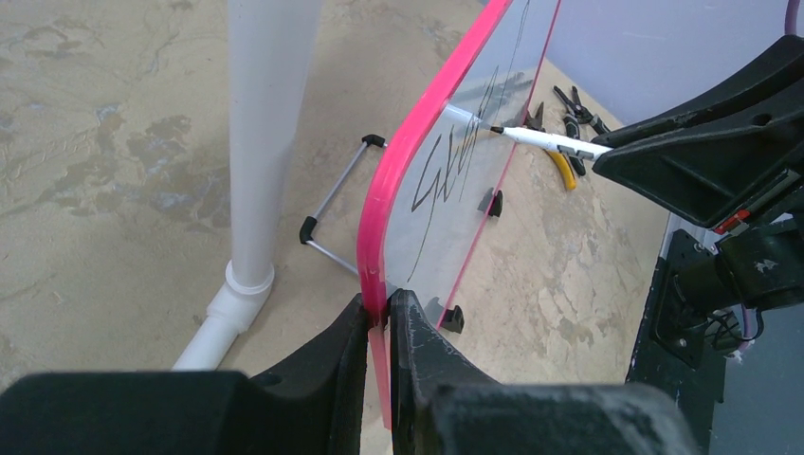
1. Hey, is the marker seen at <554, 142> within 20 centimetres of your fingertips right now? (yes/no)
yes
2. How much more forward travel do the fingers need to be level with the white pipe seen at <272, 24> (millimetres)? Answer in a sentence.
The approach-axis offset between the TCP and the white pipe seen at <272, 24> is 42 millimetres.
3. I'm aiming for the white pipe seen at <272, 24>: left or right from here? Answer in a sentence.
Compared with the jaws, the white pipe seen at <272, 24> is off to the left.
